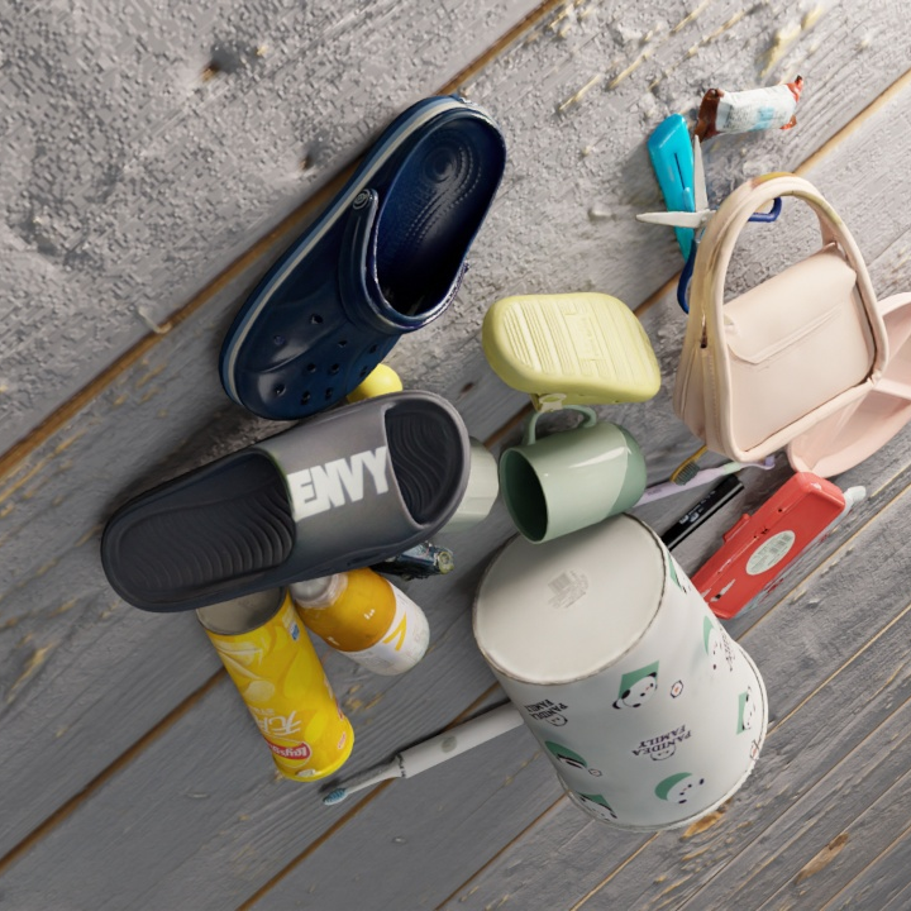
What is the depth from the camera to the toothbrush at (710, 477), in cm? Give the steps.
Opposite edges: (640, 496), (775, 458)
True size across the view ≈ 13.8 cm
Size in the image = √((775 − 640)² + (496 − 458)²) = 140 px
Focal length ≈ 1160 px
Depth = focal length × true size / size in the image = 1160 × 13.8 / 140 = 114.3 cm
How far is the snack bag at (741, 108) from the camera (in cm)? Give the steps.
Opposite edges: (697, 116), (798, 101)
True size across the view ≈ 7.9 cm
Size in the image = √((798 − 697)² + (116 − 101)²) = 102 px
Depth = focal length × true size / size in the image = 1160 × 7.9 / 102 = 89.8 cm
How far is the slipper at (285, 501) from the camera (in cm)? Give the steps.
Opposite edges: (106, 578), (470, 440)
True size across the view ≈ 26.0 cm
Size in the image = √((470 − 106)² + (578 − 440)²) = 389 px
Depth = focal length × true size / size in the image = 1160 × 26.0 / 389 = 77.5 cm
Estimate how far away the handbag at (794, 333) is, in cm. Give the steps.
Opposite edges: (765, 175), (765, 455)
True size across the view ≈ 23.7 cm
Size in the image = 455 − 175 = 280 px
Depth = focal length × true size / size in the image = 1160 × 23.7 / 280 = 98.2 cm
